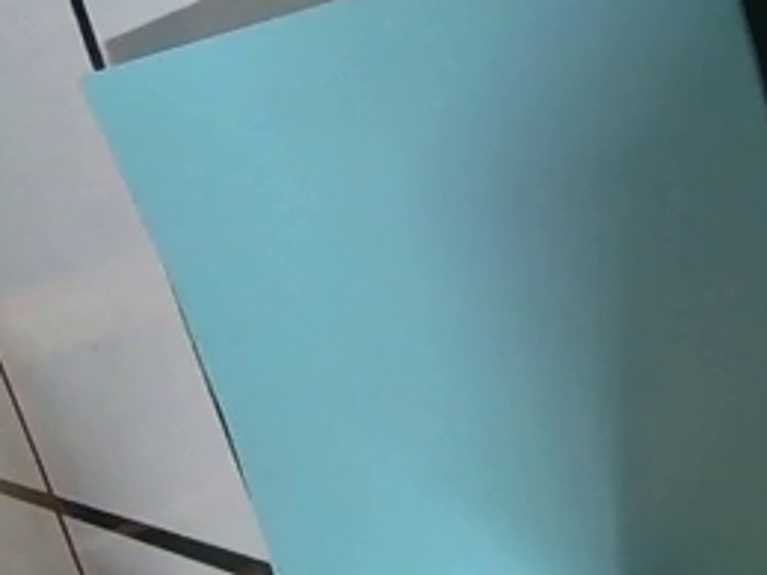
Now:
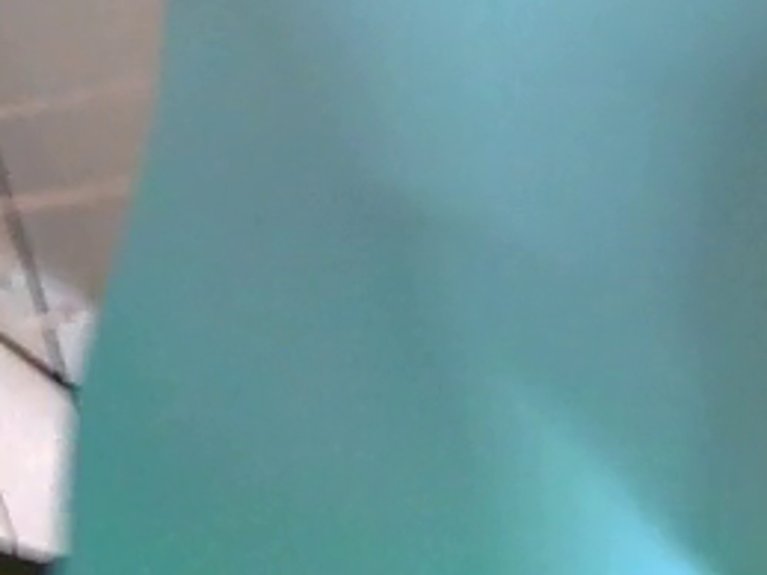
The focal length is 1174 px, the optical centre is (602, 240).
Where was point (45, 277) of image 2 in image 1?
out of view
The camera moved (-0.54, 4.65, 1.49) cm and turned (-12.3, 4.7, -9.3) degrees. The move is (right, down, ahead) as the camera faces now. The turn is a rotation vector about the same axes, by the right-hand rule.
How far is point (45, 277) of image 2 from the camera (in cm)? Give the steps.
In image 1: out of view, so can't triangulate
Depth ≈ 22.5 cm
